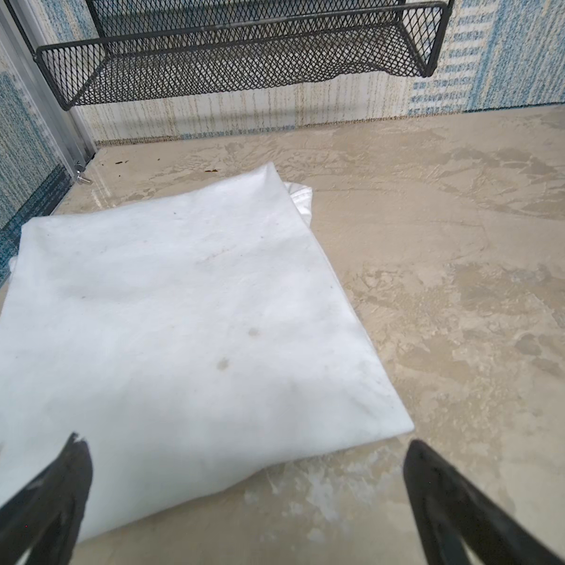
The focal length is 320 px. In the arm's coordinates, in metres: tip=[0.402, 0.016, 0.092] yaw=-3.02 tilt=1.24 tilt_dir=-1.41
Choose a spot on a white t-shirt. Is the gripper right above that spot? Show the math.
White t-shirt: at (185, 318)
Spot straight below the gripper: (263, 510)
Gap right in the picture ~ -0.041 m
Gap up in the picture ~ 0.086 m
Picture right, in the arm's axes = (cos(yaw), sin(yaw)) = (cos(-3.02), sin(-3.02)) = (-0.993, -0.121)
Picture up, in the arm's axes = (-sin(yaw), cos(yaw)) = (0.121, -0.993)
Move = gap right * picture right + gap up * picture up = -0.041 * (-0.993, -0.121) + 0.086 * (0.121, -0.993) = (0.051, -0.080) m
Goal = tip + move = (0.402, 0.016) + (0.051, -0.080) = (0.453, -0.064) m
Distance to move = sqrt(0.051**2 + (-0.080)**2) = 0.095 m
Lined up (within 0.02 m)? 0.095 >= 0.02, so no
